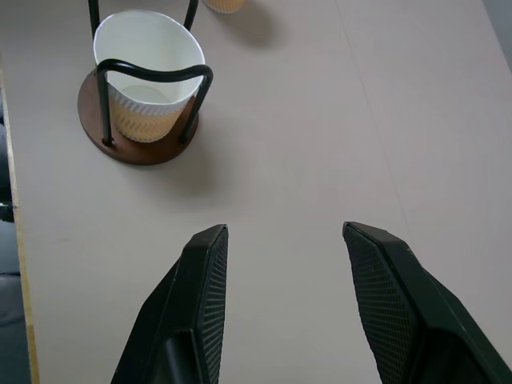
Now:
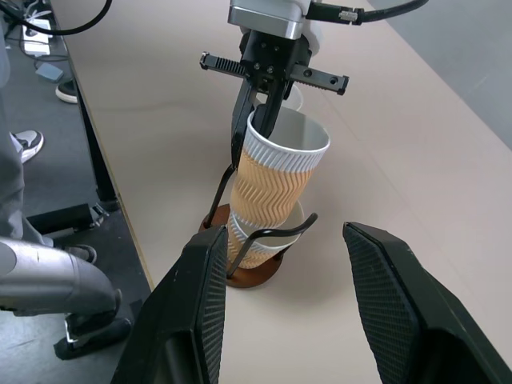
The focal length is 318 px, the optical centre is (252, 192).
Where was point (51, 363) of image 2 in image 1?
out of view
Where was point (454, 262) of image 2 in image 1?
[401, 226]
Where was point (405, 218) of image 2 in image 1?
[364, 162]
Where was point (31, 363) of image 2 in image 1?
out of view
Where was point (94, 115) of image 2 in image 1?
out of view
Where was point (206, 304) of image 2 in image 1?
on the gripper
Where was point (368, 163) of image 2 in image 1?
[346, 86]
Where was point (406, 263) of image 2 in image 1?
on the gripper
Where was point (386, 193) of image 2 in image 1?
[354, 126]
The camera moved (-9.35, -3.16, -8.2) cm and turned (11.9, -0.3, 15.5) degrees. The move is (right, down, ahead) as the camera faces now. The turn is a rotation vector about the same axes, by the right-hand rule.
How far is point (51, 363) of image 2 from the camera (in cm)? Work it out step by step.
Match in image 1: out of view, so can't triangulate
Estimated depth ≈ 89.0 cm
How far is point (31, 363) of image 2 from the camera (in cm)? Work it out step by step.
Match in image 1: out of view, so can't triangulate
Estimated depth ≈ 87.5 cm
